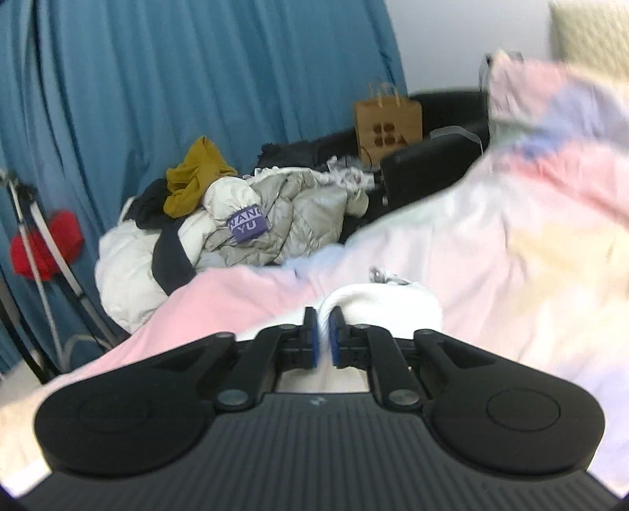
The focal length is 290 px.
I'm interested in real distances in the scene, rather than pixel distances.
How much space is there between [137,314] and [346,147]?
1.120 m

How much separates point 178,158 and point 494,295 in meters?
1.268

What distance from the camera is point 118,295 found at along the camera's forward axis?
666mm

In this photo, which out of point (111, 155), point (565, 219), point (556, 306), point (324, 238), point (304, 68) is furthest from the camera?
point (304, 68)

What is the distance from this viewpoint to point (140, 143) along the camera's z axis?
3.416 ft

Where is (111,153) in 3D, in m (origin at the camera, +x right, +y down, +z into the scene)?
(-0.903, -0.418, 0.986)

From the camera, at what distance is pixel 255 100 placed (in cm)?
119.9

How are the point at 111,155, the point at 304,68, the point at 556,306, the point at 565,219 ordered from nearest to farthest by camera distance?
the point at 556,306, the point at 565,219, the point at 111,155, the point at 304,68

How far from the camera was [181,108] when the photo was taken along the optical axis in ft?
3.508

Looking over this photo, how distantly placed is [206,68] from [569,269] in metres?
1.401

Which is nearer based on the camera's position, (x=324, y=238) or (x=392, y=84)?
(x=324, y=238)

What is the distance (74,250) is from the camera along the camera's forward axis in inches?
37.91

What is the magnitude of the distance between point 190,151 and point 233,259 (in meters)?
0.494

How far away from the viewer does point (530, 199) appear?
0.359m

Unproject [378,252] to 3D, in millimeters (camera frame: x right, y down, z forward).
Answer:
(68, 3, 335)

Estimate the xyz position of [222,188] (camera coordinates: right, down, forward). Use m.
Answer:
(-0.266, -0.166, 0.756)

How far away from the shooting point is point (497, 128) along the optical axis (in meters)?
0.634

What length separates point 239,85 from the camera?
115.0 centimetres

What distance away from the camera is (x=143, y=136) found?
103.6 cm

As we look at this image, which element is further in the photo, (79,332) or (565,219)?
(79,332)

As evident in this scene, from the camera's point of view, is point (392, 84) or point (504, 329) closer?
point (504, 329)

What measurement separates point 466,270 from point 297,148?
97.7 cm

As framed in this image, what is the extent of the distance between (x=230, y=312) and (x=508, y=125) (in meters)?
0.747
